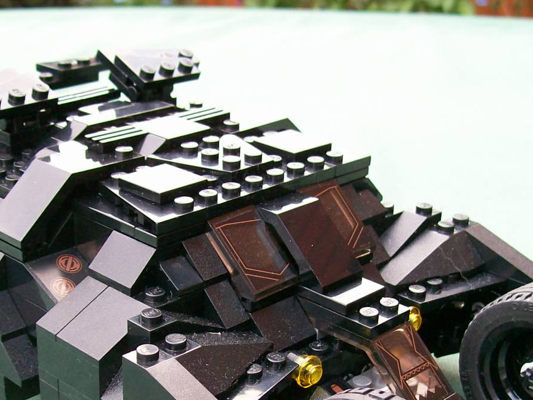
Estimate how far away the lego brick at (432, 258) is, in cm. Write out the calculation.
Opposite edges: (380, 273), (479, 252)
Real size ≈ 2.8 cm
Size in pixels = sqrt((479 - 380)^2 + (273 - 252)^2) = 101 px
Focal length ≈ 990 px
Distance from the camera = focal length * real size / size in pixels = 990 * 2.8 / 101 = 27.4 cm
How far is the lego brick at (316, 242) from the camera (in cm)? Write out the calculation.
Opposite edges: (284, 197), (341, 285)
Real size ≈ 2.7 cm
Size in pixels = sqrt((341 - 284)^2 + (285 - 197)^2) = 105 px
Distance from the camera = focal length * real size / size in pixels = 990 * 2.7 / 105 = 25.5 cm
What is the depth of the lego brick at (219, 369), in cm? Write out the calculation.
Opposite edges: (206, 388), (260, 335)
Real size ≈ 1.7 cm
Size in pixels = sqrt((260 - 206)^2 + (388 - 335)^2) = 76 px
Distance from the camera = focal length * real size / size in pixels = 990 * 1.7 / 76 = 22.1 cm
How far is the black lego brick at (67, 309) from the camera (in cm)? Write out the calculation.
Opposite edges: (44, 331), (97, 281)
Real size ≈ 1.8 cm
Size in pixels = sqrt((97 - 44)^2 + (331 - 281)^2) = 73 px
Distance from the camera = focal length * real size / size in pixels = 990 * 1.8 / 73 = 24.4 cm
